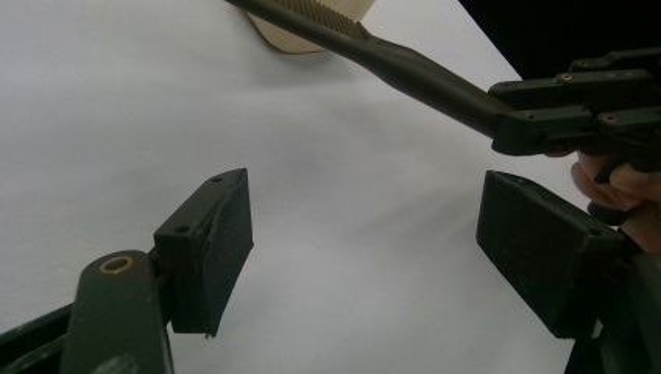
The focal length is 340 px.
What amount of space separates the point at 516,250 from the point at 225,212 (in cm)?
7.5

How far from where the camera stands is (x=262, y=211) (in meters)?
0.183

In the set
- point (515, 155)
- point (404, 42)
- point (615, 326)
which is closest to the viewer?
point (615, 326)

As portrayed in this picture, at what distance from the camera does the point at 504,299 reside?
253mm

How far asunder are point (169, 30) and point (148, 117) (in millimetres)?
72

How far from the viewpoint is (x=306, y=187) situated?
0.206 m

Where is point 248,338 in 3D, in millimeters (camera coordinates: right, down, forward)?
(-36, 67, 149)

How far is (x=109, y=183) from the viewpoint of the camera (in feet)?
0.493

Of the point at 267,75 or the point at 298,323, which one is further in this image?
the point at 267,75

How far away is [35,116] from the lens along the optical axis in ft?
0.485

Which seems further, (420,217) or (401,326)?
(420,217)

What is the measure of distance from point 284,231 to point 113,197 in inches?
3.23

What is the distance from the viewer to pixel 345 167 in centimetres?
23.2

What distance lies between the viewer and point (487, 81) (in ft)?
1.453

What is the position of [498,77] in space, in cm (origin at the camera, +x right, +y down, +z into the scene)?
(23.4, -15.4, 47.0)

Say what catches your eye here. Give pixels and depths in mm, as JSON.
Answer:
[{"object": "comb", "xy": [388, 59], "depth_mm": 148}]

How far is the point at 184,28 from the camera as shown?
21.9cm
